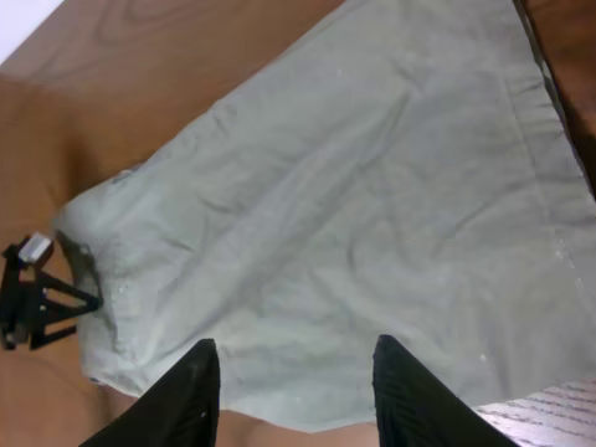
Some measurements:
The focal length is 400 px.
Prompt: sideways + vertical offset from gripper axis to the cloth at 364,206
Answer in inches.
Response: Right 1.9 in / down 1.4 in

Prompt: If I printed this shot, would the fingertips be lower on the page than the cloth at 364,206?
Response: Yes

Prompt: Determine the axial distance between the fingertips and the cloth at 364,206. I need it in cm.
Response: Roughly 18.7 cm

